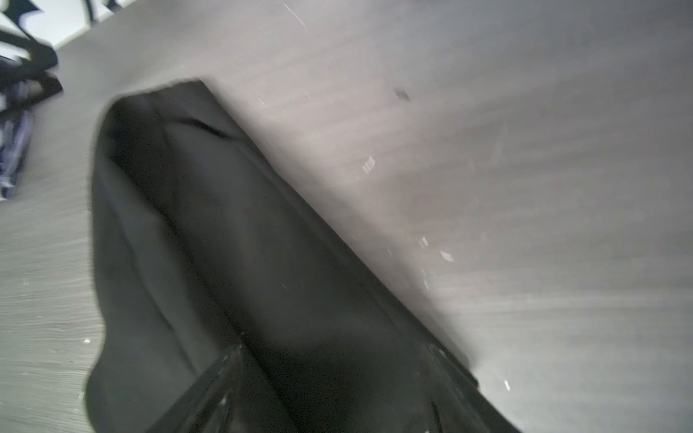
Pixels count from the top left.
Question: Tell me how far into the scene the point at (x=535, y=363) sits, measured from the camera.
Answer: 14.7 centimeters

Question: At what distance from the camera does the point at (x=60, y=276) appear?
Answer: 34.3 centimeters

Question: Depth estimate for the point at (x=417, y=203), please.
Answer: 18.3 centimeters

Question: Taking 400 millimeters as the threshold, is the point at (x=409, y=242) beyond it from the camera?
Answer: no

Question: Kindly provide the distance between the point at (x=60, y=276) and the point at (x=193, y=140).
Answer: 30.4 centimeters

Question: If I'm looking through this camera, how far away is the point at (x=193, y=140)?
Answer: 24.5 centimeters

